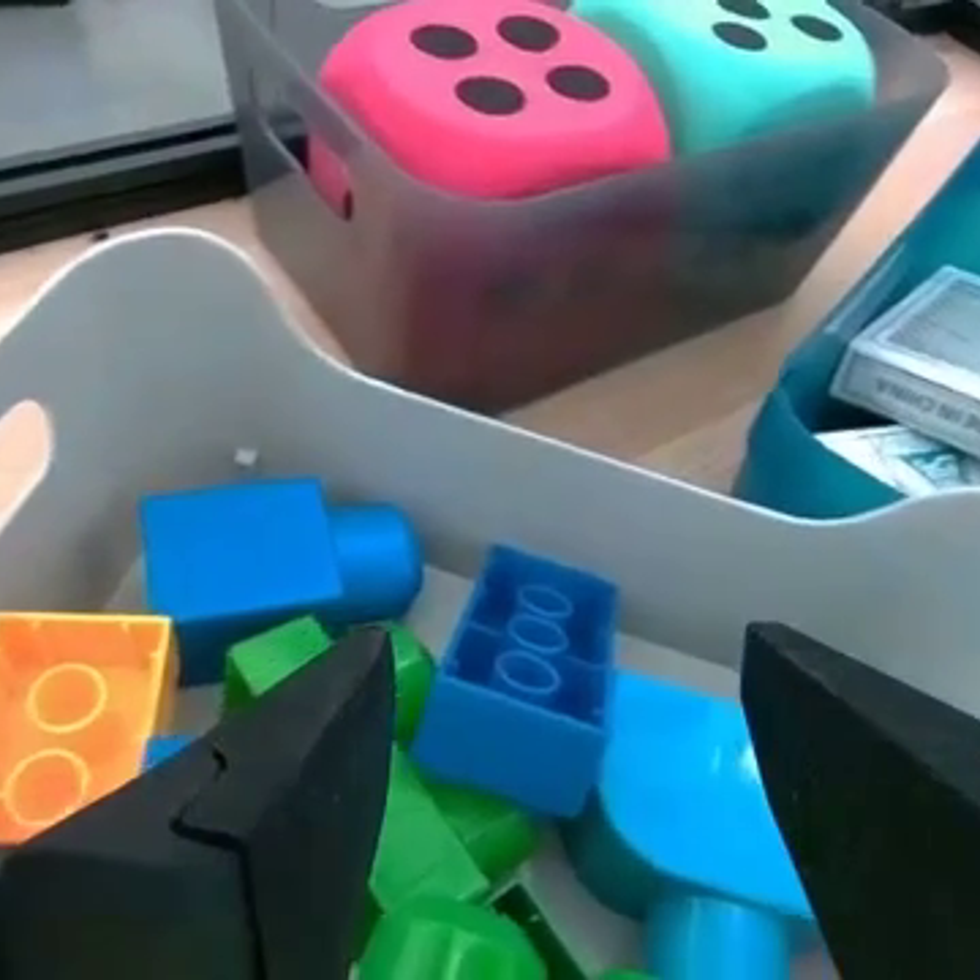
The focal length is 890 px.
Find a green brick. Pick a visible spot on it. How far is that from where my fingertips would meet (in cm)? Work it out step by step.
Where the fingertips would meet: at (562, 653), depth: about 11.0 cm
Green brick: at (251, 654), depth: about 16.8 cm
Ahead = object depth - fingertip depth = 16.8 - 11.0 = 5.8 cm
Right of the fingertips: about -5.4 cm
Down from the fingertips: about 1.1 cm
Straight-line distance = sqrt(ahead^2 + right^2 + down^2) = sqrt(5.8^2 + (-5.4)^2 + 1.1^2) = 8.0 cm
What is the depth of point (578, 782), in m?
0.152
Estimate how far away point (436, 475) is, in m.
0.200
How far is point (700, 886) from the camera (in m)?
0.159
